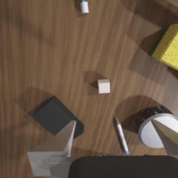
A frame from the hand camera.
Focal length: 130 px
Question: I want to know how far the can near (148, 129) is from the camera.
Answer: 9.3 in

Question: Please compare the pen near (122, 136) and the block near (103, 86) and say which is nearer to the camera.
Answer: The block

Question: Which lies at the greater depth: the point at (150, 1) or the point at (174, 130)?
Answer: The point at (174, 130)

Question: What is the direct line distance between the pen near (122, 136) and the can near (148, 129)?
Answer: 2.6 in

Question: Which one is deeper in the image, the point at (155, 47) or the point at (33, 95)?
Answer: The point at (33, 95)

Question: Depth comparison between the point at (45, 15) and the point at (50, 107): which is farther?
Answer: The point at (50, 107)

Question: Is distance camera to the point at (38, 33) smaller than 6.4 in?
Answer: No

